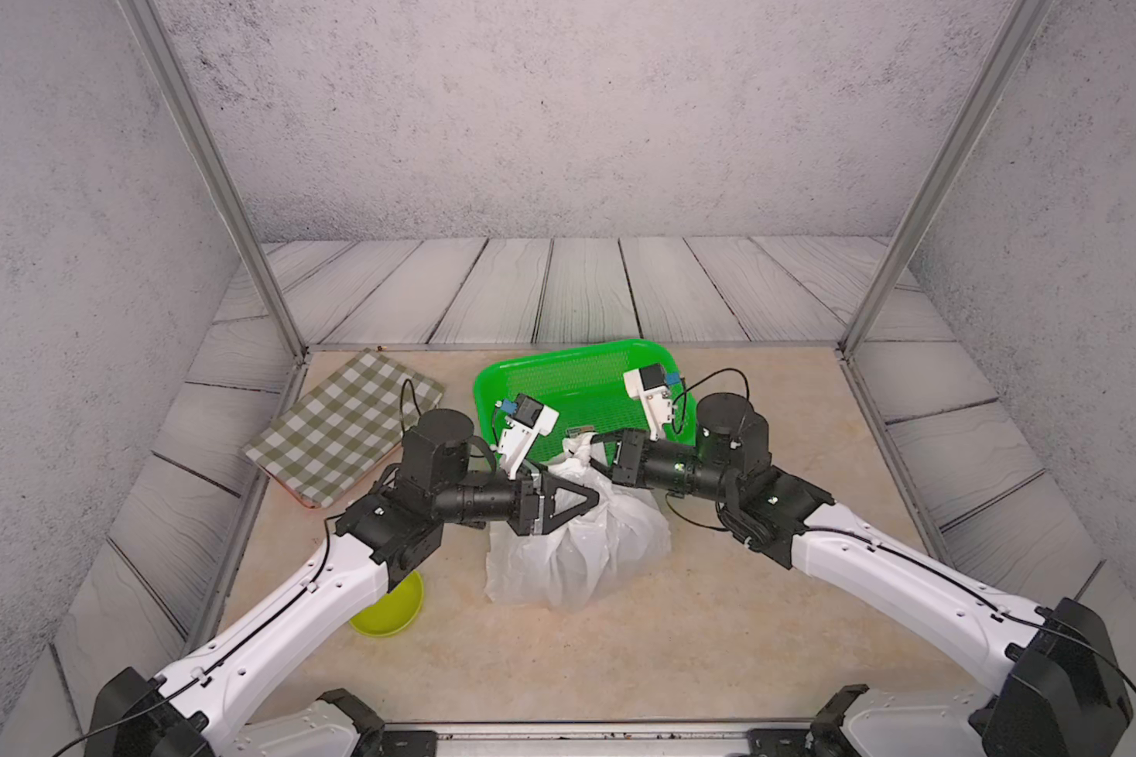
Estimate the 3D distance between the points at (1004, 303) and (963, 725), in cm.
64.1
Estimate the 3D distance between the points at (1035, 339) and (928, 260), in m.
0.270
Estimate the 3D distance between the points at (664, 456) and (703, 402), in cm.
8.4
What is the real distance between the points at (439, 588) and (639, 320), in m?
0.667
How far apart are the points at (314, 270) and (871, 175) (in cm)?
101.6
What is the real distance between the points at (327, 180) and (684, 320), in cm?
73.5
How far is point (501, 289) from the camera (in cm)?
116.7
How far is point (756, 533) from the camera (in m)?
0.568
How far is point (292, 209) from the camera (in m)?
1.031
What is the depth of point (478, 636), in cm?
86.1
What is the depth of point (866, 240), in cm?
108.1
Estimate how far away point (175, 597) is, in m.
0.869
